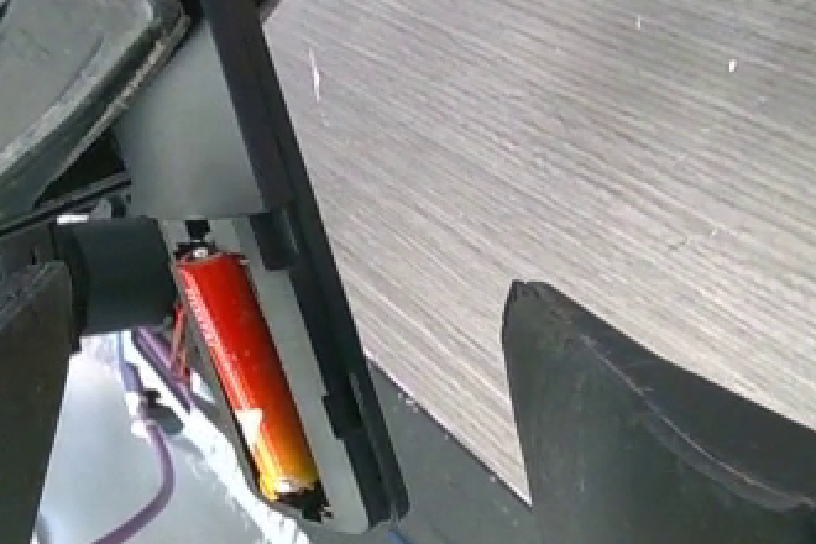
* **object length the red-orange battery at (243, 374):** 0.05 m.
